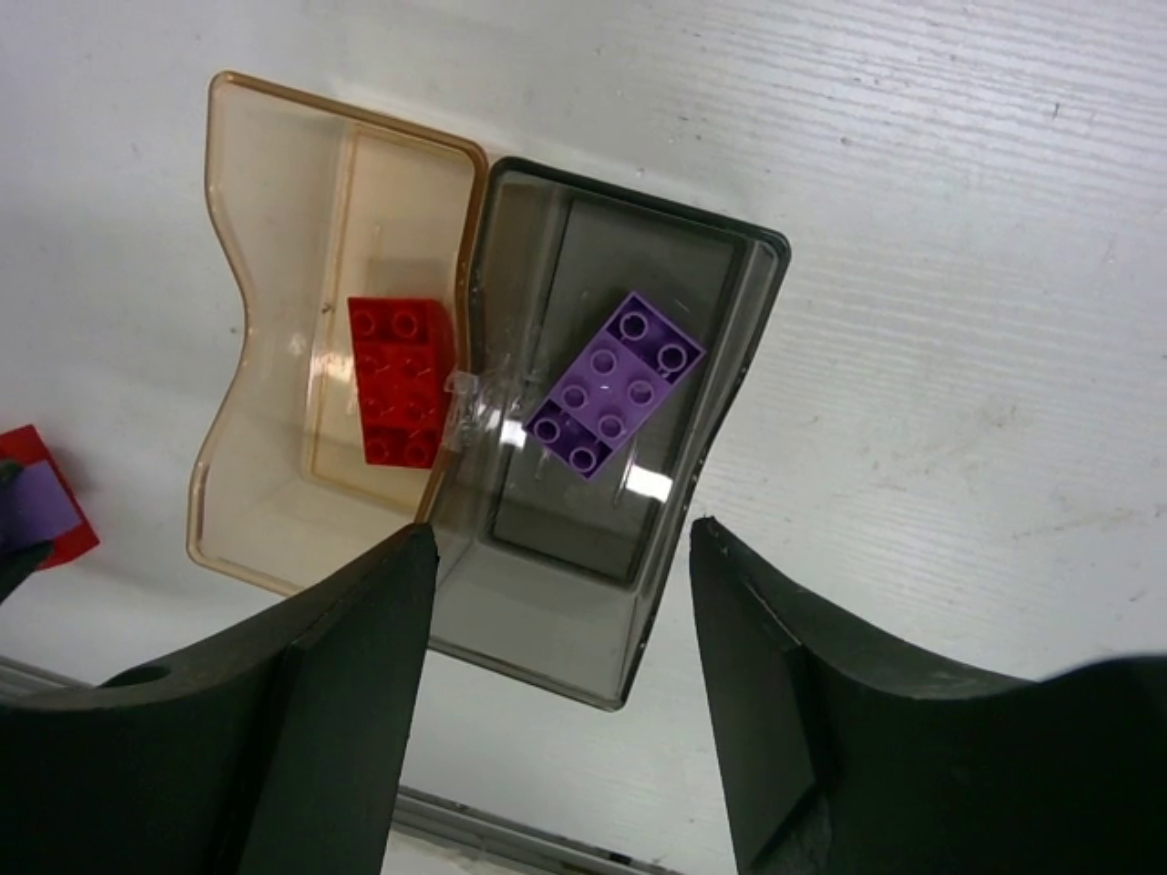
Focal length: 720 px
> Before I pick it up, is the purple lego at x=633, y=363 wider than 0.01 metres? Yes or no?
yes
